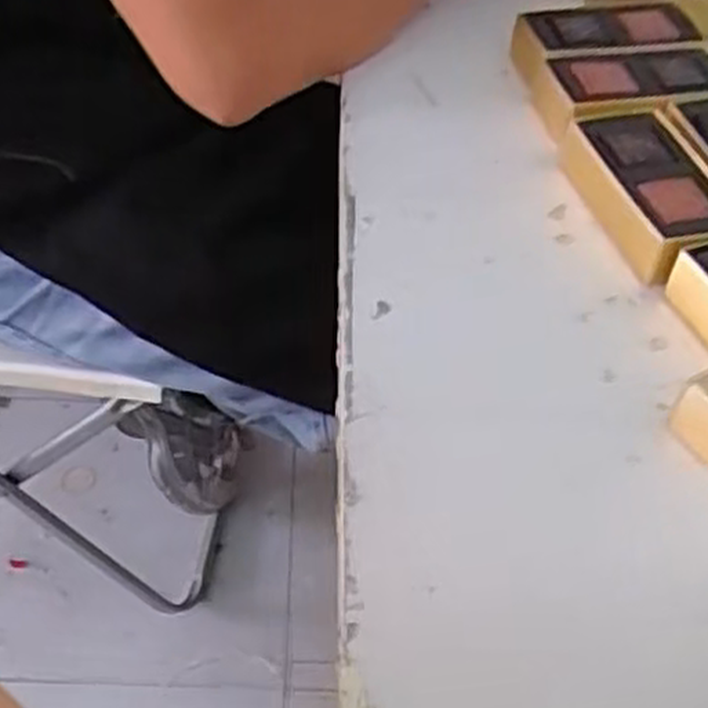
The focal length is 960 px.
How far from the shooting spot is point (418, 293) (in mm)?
523

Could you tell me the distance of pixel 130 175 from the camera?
2.582 ft

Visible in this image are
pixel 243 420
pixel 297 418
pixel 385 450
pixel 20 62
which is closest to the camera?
pixel 385 450

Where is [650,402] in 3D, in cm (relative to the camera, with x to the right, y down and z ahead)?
(14.5, 2.5, 48.0)

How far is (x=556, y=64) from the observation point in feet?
2.112

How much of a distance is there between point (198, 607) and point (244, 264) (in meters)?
0.522

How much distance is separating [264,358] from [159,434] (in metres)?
0.373

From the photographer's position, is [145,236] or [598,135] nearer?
[598,135]

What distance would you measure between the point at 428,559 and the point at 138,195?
489 millimetres

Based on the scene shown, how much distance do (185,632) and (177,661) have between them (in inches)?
1.44

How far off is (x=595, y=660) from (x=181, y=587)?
2.909ft

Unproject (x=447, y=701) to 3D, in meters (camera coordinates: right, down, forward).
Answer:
(0.037, 0.136, 0.361)

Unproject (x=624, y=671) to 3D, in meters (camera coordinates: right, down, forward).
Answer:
(0.110, 0.130, 0.383)

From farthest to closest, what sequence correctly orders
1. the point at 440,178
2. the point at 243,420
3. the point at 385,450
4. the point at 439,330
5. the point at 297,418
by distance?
the point at 243,420, the point at 297,418, the point at 440,178, the point at 439,330, the point at 385,450

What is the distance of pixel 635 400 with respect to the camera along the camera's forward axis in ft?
1.572

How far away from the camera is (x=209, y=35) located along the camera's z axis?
2.064ft

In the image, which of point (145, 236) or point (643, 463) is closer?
point (643, 463)

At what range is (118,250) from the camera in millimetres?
799

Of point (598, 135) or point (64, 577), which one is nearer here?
point (598, 135)

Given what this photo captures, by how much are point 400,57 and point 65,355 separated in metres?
0.388

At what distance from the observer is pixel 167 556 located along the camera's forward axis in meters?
1.213

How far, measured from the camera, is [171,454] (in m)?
1.176

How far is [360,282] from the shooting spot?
0.521 meters
